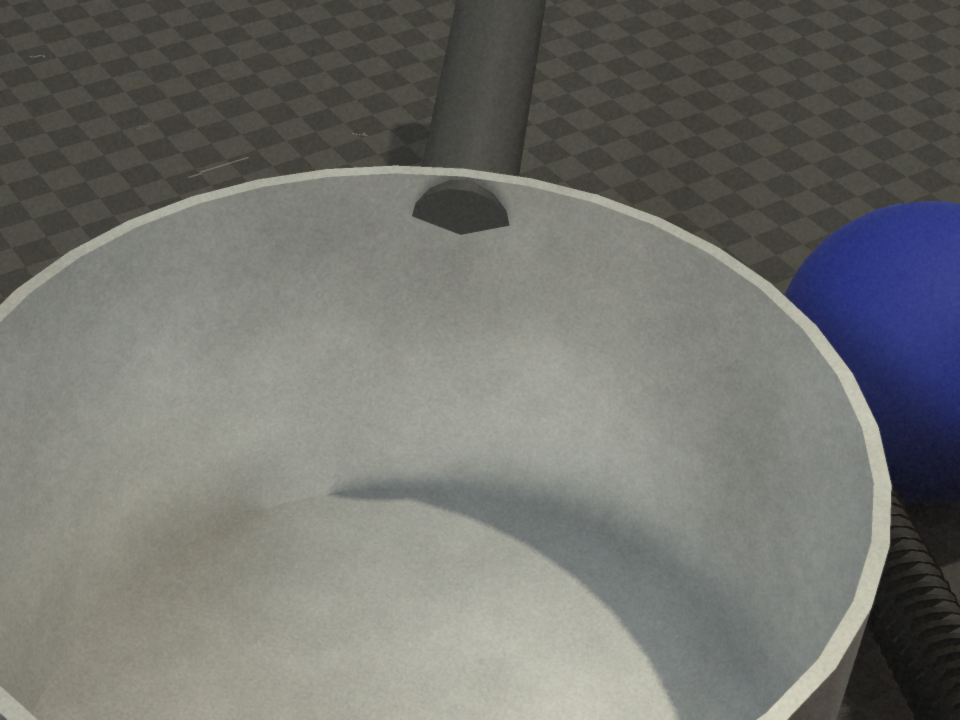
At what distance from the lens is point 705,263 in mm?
341

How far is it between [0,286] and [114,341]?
0.142 m

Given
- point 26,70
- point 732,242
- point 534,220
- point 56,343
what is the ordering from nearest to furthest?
point 56,343 → point 534,220 → point 732,242 → point 26,70

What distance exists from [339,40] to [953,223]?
10.65 inches

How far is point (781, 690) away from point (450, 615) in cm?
7.7

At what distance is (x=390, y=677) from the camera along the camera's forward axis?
1.209 feet

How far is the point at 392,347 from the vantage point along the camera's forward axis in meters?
0.387

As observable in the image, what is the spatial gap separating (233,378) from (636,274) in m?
0.094

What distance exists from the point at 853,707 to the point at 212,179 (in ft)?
0.855

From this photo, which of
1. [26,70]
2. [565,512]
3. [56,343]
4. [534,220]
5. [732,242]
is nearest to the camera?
[56,343]

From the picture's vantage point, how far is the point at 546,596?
388 millimetres

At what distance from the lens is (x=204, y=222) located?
0.350m

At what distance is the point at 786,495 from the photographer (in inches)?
13.36

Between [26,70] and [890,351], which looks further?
[26,70]

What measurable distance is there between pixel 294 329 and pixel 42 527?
71 mm

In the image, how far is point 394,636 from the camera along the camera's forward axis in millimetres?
377

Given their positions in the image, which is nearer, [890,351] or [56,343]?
[56,343]

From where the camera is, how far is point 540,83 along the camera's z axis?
0.573 metres

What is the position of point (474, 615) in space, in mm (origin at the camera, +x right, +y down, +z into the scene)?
(-1, 58, 383)

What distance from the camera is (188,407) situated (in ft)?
1.229

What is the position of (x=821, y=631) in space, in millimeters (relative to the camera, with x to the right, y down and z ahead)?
(65, 52, 321)

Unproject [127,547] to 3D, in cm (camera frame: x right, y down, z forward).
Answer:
(-8.0, 4.3, 38.1)
